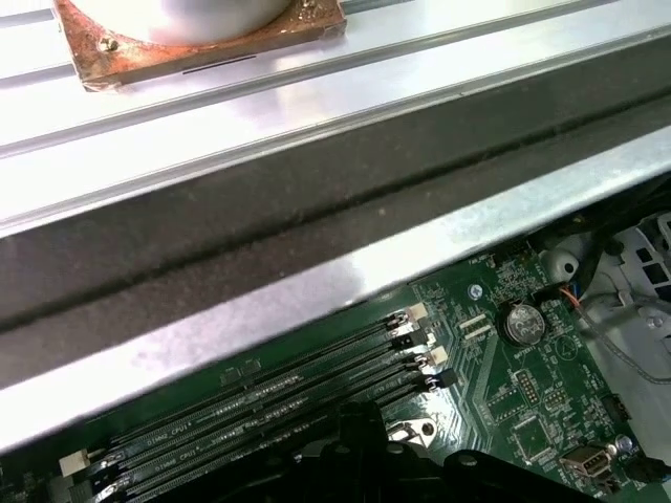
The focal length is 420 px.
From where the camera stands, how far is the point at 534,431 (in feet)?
0.637

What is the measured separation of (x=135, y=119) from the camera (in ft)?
0.743

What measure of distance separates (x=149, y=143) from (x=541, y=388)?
23.9 centimetres

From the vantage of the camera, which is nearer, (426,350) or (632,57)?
(632,57)

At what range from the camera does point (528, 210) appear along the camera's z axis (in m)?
0.051

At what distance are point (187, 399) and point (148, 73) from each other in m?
0.177

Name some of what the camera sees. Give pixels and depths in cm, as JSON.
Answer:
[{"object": "case wall", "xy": [315, 199], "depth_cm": 4.5}]

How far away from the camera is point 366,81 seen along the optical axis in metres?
0.256

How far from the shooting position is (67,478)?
155 mm

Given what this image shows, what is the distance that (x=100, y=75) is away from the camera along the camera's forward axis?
0.221 metres

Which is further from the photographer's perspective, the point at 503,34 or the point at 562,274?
the point at 503,34

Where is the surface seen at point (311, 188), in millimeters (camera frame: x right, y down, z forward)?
(-3, -7, 45)

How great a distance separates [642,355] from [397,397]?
150 mm

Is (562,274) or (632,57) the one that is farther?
(562,274)

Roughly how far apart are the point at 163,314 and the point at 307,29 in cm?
25.2

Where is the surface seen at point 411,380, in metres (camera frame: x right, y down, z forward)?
(0.034, 0.057, 0.188)

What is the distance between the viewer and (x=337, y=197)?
0.045 meters

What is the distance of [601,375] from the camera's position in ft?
0.682
